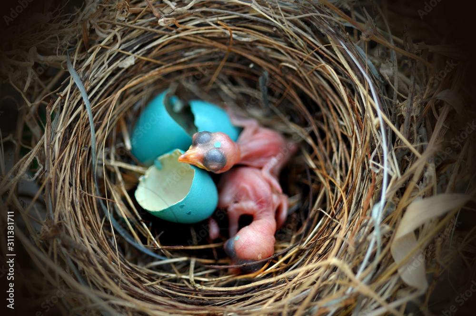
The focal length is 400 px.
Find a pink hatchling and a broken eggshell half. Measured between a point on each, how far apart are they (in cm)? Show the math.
Pink hatchling: pixel (241, 151), depth ~ 11.2 cm
Broken eggshell half: pixel (175, 125), depth ~ 10.8 cm
Offset across the image ~ 1.9 cm
Depth offset = 11.2 - 10.8 = 0.4 cm
Distance = sqrt(offset across the image**2 + depth offset**2) = sqrt(1.9**2 + 0.4**2) = 1.9 cm
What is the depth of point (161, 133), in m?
0.11
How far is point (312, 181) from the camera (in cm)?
12.0
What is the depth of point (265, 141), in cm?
11.5
